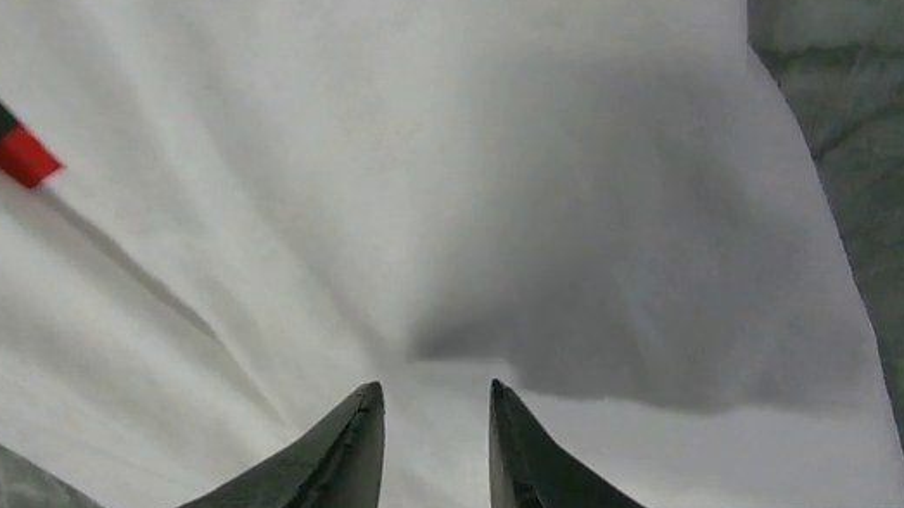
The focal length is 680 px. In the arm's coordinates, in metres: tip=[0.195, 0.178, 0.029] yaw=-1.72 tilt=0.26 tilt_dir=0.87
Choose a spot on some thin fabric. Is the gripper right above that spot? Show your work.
Thin fabric: pixel (431, 151)
Where the gripper would land: (448, 358)
Error right in the picture ≈ -0.003 m
Error up in the picture ≈ 0.052 m
Picture right, in the arm's axes = (cos(yaw), sin(yaw)) = (cos(-1.72), sin(-1.72)) = (-0.149, -0.989)
Picture up, in the arm's axes = (-sin(yaw), cos(yaw)) = (0.989, -0.149)
Move = error right · picture right + error up · picture up = -0.003 · (-0.149, -0.989) + 0.052 · (0.989, -0.149) = (0.052, -0.005) m
Goal = tip + move = (0.195, 0.178) + (0.052, -0.005) = (0.247, 0.173) m
Length of the move = √(0.052² + (-0.005)²) = 0.052 m
Lined up (within 0.02 m)? 0.052 ≥ 0.02, so no
